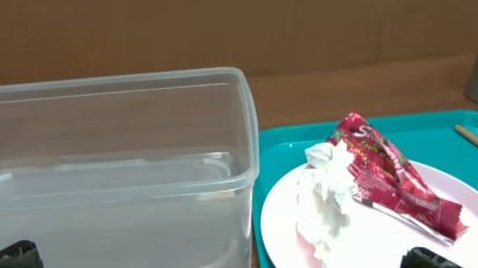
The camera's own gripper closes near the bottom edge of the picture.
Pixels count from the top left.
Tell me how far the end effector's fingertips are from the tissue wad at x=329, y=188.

21.3 centimetres.

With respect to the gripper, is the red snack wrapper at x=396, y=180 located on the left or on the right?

Right for the red snack wrapper at x=396, y=180.

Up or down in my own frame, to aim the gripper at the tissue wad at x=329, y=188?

In the gripper frame, the vertical direction toward the tissue wad at x=329, y=188 is down.

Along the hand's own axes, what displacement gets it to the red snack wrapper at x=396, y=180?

It's 15.0 centimetres right, 11.0 centimetres down and 20.2 centimetres forward.

